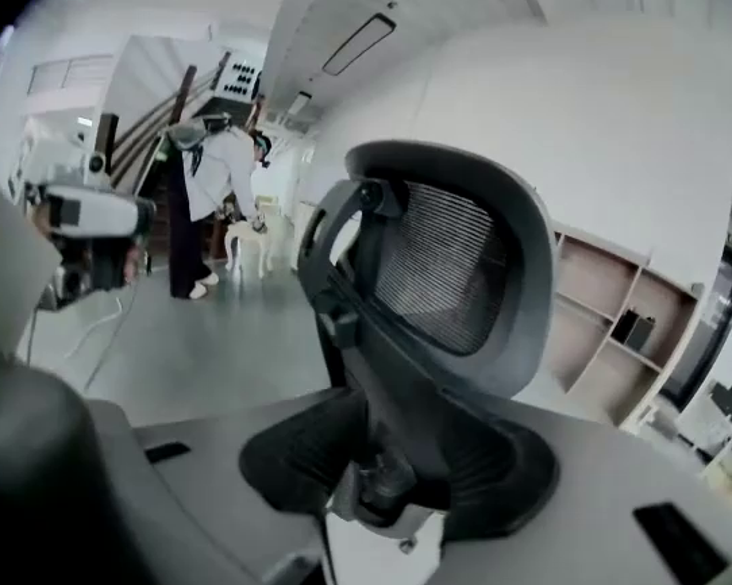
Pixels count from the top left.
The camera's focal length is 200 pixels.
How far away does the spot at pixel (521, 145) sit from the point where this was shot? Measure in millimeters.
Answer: Maybe 710 millimeters.
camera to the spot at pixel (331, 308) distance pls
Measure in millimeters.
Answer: Its depth is about 192 millimeters.
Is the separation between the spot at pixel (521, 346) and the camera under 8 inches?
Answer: yes
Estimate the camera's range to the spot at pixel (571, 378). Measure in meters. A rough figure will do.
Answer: Approximately 0.57 meters.
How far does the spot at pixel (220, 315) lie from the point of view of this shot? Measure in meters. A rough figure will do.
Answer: Its depth is about 1.23 meters.
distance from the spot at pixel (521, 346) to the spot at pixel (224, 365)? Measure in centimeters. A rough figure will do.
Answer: I get 119 centimeters.
